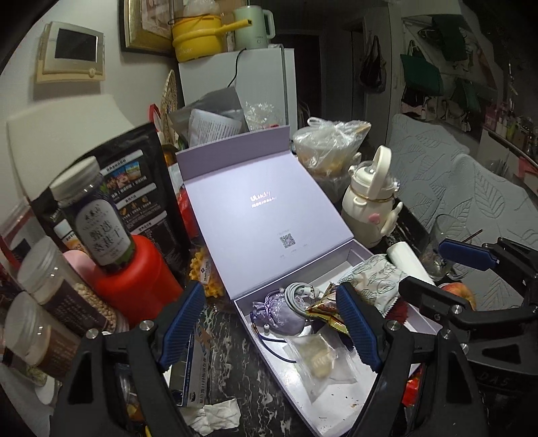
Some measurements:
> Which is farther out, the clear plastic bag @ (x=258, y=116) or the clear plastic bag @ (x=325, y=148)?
the clear plastic bag @ (x=258, y=116)
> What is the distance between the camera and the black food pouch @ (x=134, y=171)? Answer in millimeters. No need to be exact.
241 mm
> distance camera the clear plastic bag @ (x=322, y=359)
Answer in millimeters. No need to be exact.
213 mm
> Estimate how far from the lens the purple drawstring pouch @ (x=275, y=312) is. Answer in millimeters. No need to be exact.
265 mm
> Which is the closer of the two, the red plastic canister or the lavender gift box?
the red plastic canister
